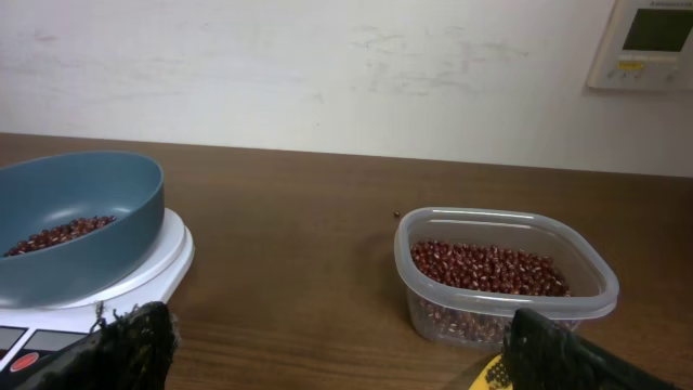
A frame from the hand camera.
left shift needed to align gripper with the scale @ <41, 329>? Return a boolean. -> true
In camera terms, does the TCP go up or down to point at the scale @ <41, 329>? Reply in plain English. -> It has to go down to point at the scale @ <41, 329>.
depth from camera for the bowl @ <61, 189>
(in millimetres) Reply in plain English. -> Looks like 343 mm.
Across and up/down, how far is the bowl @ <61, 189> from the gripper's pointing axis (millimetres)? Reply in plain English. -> In the end effector's frame, pointing the fingers straight at the bowl @ <61, 189> calls for a shift of 280 mm to the left and 67 mm down.
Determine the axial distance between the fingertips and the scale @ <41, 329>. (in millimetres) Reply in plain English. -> Looks like 122 mm.
